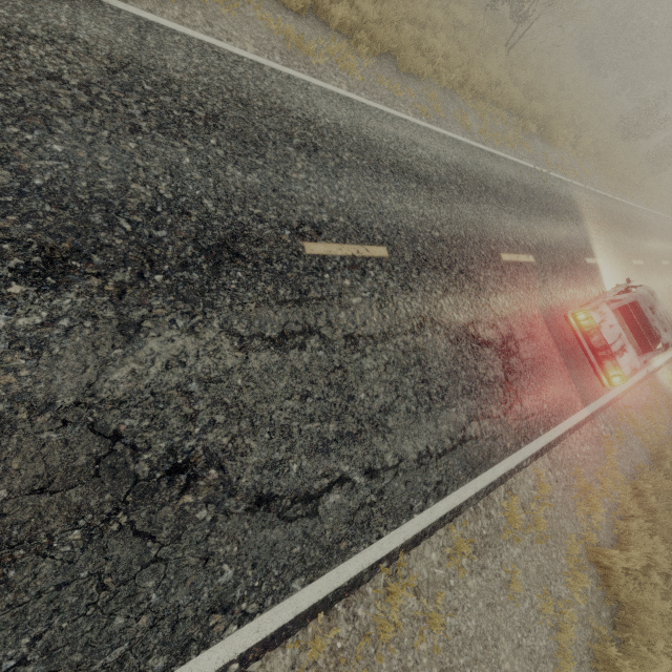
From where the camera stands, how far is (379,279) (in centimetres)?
495

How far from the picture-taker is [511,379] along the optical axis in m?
5.97

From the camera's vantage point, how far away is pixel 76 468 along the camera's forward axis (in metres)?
2.49

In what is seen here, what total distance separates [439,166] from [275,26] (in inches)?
162

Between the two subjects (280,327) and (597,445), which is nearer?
(280,327)

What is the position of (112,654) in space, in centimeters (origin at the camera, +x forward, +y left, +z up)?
(231, 153, -219)

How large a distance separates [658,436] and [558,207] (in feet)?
23.6

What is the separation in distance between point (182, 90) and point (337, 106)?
2926mm

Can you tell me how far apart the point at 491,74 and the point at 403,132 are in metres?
7.91

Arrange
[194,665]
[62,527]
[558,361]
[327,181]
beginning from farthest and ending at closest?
[558,361] > [327,181] > [194,665] > [62,527]

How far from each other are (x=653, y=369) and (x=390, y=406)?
36.2ft

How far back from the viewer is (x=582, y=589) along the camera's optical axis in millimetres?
5352

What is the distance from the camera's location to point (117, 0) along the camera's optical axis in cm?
438

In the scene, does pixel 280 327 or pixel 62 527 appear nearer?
pixel 62 527

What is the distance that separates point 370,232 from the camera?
17.1 ft

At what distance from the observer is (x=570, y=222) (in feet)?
35.5

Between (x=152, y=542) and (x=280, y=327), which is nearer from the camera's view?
(x=152, y=542)

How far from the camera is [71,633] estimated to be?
223 cm

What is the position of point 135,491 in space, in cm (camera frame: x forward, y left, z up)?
(264, 157, -123)

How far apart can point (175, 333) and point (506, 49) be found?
19.1 meters

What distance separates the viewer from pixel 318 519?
11.0 ft

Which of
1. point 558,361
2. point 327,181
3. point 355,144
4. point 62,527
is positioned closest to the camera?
point 62,527

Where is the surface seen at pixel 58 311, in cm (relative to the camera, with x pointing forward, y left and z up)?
(275, 227, 20)
